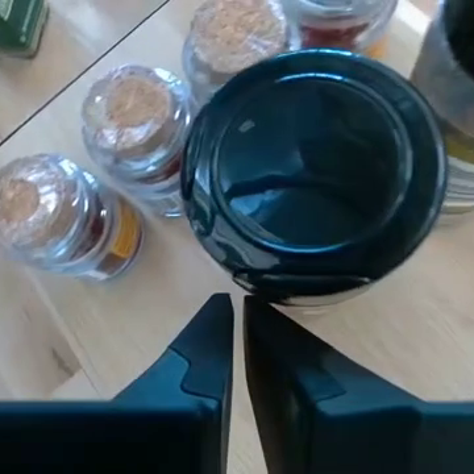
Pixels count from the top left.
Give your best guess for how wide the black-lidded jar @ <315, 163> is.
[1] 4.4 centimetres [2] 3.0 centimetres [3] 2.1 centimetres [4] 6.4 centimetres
1
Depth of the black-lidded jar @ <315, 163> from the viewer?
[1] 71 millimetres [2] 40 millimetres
1
